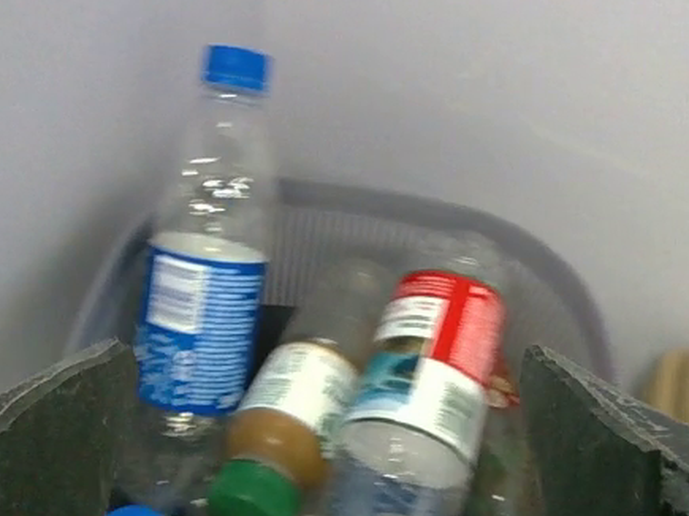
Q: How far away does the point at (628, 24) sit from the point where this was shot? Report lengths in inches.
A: 14.7 inches
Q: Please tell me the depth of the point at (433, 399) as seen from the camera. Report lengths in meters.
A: 0.309 meters
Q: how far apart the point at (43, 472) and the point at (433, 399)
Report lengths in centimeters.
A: 22.3 centimeters
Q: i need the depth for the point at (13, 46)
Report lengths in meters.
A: 0.261 meters
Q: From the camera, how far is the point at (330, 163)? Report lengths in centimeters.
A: 52.2 centimeters
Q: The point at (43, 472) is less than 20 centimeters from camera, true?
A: Yes
